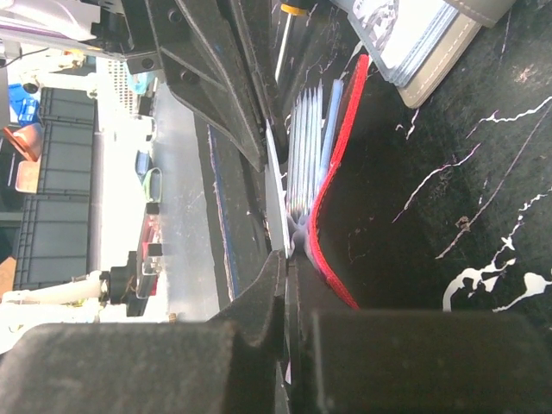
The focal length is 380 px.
range to the surface at (551,40):
11.1 cm.
viewer distance to the surface at (503,254):
12.3 cm.
depth of the surface at (408,275):
16.3 cm.
point-to-point distance the surface at (119,122)–the surface at (408,275):
98.7 cm.
farther of the surface at (119,122) and the surface at (352,263):
The surface at (119,122).
the surface at (72,105) z distance from camera:
275.5 cm.
distance from camera to the surface at (502,304):
12.3 cm.
